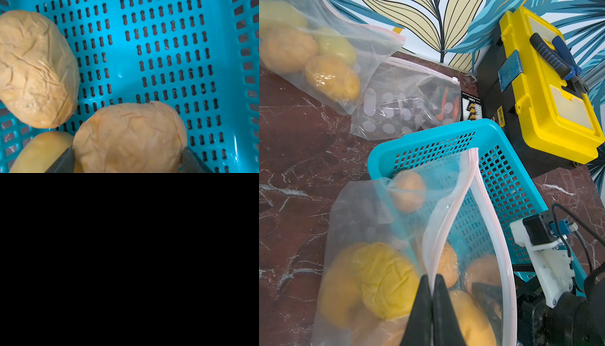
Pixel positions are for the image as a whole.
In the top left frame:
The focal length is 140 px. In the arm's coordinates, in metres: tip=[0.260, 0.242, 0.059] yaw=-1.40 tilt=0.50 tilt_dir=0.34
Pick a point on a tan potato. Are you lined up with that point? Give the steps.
Tan potato: pixel (125, 131)
Spot straight below the gripper: (128, 154)
Gap right in the image ≈ -0.001 m
Gap up in the image ≈ 0.016 m
Image right, in the arm's axes = (cos(yaw), sin(yaw)) = (cos(-1.40), sin(-1.40)) = (0.170, -0.985)
Image up, in the arm's axes = (-sin(yaw), cos(yaw)) = (0.985, 0.170)
Move = gap right × image right + gap up × image up = -0.001 × (0.170, -0.985) + 0.016 × (0.985, 0.170) = (0.016, 0.004) m
Goal = tip + move = (0.260, 0.242) + (0.016, 0.004) = (0.276, 0.246) m
Distance to move = √(0.016² + 0.004²) = 0.016 m
Lined up (within 0.02 m)? 0.016 < 0.02, so yes
